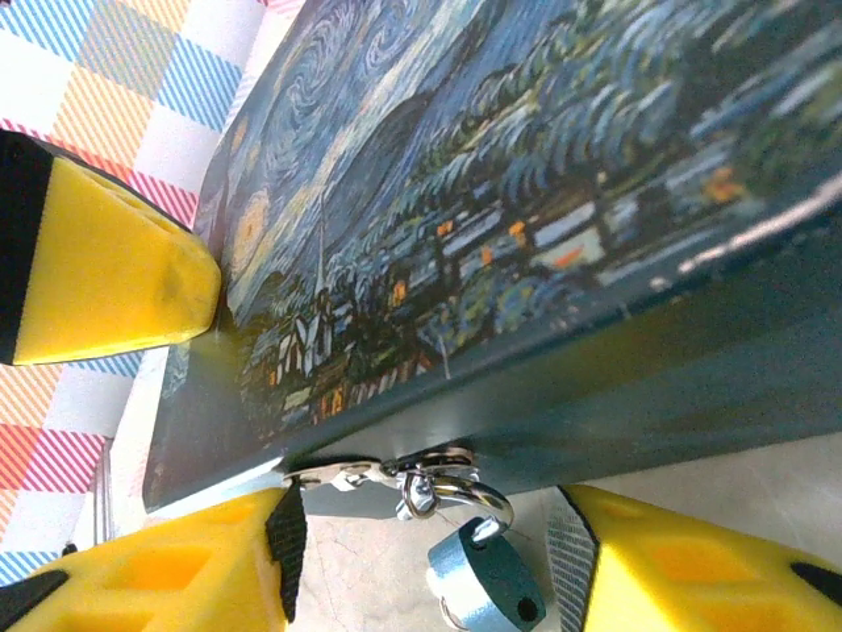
**Which edge of the photo, right or left, is the painted tin @ (553, 224) farther from?
[A] left
[B] right**
[A] left

**Sweeping upward from the bottom border of the picture, would the clasp @ (395, 474) be reached before the padlock @ (482, 595)?
[A] no
[B] yes**
[A] no

